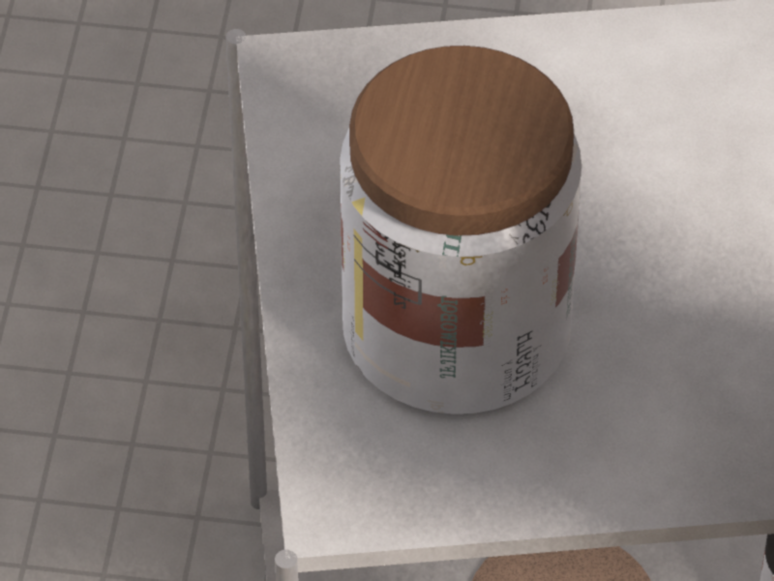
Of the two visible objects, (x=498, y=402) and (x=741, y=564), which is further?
(x=741, y=564)

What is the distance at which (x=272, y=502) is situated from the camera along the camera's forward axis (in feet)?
5.44

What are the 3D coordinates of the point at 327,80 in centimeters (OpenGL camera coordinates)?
(-2.3, 8.3, -140.1)

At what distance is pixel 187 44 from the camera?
185.0 cm

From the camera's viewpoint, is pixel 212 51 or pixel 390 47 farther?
pixel 212 51

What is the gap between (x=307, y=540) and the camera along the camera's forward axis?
1265 millimetres

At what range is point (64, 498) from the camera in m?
1.67

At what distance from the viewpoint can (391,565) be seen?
5.368 feet

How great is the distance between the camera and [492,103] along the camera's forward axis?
1237mm

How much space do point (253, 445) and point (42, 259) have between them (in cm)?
19.3

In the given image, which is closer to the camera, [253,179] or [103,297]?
[253,179]

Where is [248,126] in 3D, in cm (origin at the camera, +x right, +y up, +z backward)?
(-5.4, 6.4, -138.6)

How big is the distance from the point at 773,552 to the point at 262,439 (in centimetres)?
24.5

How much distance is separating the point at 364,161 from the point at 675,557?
47.2 centimetres

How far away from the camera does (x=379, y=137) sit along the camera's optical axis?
1.23 m

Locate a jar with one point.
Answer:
(459, 229)

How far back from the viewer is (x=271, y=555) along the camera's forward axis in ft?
5.38

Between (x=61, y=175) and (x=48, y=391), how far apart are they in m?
0.14
